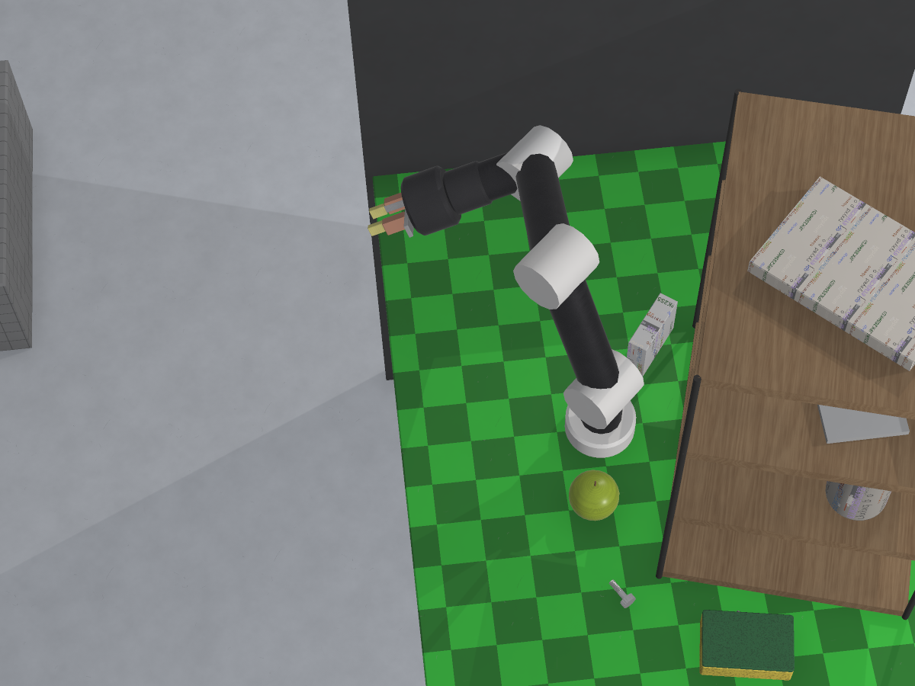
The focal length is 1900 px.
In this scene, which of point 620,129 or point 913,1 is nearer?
point 913,1

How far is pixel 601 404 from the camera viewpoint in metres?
2.402

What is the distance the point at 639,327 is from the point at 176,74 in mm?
1425

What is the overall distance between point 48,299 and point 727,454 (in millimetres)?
1635

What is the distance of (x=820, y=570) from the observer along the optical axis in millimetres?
2417

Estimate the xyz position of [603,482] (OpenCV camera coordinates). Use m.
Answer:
(0.187, 0.178, 2.436)

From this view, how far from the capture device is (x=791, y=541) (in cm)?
243.7

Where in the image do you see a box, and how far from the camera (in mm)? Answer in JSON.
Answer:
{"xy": [652, 332], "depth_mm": 2528}

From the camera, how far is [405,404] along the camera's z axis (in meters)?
2.563

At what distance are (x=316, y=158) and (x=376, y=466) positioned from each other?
2.121 feet

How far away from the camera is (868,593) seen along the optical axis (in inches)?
94.50

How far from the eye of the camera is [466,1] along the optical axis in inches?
95.84

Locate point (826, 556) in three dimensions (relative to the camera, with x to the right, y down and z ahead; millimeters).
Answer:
(471, 272, 2426)

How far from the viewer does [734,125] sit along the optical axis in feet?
7.002

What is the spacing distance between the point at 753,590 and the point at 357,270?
47.56 inches

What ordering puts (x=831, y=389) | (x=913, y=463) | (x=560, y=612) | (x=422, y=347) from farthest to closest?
1. (x=422, y=347)
2. (x=560, y=612)
3. (x=913, y=463)
4. (x=831, y=389)

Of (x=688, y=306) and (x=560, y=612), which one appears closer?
(x=560, y=612)

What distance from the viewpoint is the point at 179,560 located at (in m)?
3.122

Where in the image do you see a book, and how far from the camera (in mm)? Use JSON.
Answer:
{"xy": [846, 268], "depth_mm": 2015}
